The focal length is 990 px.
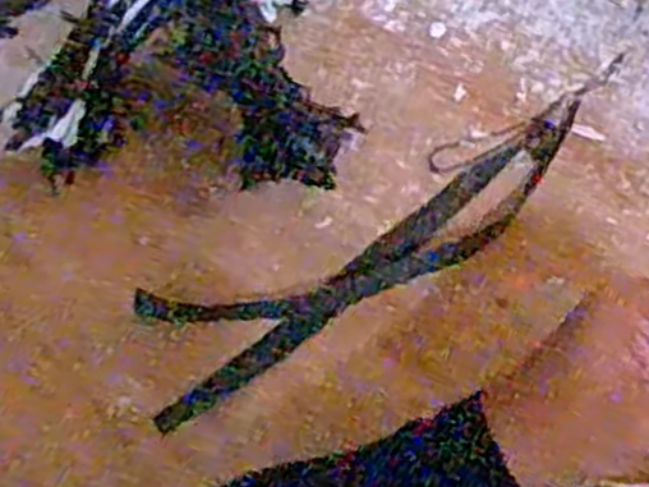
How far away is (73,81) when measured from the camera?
0.537 metres

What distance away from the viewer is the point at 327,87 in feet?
1.803

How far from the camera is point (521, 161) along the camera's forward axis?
522 millimetres

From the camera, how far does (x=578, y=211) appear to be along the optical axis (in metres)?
0.505

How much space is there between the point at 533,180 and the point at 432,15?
13.4cm

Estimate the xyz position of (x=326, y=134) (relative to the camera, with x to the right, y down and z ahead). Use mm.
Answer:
(3, -58, 530)

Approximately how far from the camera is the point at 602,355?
18.10 inches

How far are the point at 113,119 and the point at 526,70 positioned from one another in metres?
0.226

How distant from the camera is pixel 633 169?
513 mm

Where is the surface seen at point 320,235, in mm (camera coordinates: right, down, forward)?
(0, -4, 510)

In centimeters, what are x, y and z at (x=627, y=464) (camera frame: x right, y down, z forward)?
(13.4, 9.7, 42.7)

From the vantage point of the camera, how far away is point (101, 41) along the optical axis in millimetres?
542

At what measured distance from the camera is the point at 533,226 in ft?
1.650

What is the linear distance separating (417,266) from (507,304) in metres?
0.049

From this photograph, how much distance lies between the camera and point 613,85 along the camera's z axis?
1.784 feet

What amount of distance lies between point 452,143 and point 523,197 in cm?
5.1

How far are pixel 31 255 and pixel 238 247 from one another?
4.16 inches

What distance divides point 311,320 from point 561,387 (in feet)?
0.404
